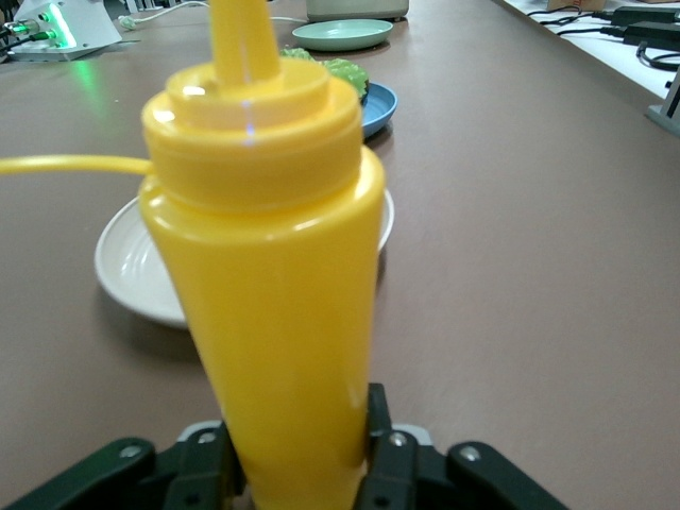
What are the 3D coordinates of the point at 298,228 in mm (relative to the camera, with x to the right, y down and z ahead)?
(-7, -5, 67)

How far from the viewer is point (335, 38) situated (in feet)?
2.403

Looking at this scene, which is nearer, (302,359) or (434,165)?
(302,359)

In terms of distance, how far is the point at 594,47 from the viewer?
2.309 ft

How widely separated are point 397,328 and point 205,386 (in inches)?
4.16

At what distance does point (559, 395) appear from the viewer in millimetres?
192

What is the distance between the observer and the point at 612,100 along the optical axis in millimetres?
498

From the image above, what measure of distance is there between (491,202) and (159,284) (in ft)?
0.825

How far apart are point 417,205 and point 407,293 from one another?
4.06 inches

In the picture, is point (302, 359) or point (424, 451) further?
point (424, 451)

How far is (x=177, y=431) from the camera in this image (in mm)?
189

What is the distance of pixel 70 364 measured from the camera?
0.730 ft

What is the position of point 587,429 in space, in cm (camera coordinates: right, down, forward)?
(10.7, 7.6, 17.8)

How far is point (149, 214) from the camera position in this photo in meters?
0.069

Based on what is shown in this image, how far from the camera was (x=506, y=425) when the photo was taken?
182mm

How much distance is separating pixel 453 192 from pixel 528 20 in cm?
81.0

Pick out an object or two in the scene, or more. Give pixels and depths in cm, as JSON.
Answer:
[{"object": "bottle", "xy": [276, 266], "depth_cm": 6.8}]

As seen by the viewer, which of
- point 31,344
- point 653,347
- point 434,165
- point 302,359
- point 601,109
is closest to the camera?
point 302,359
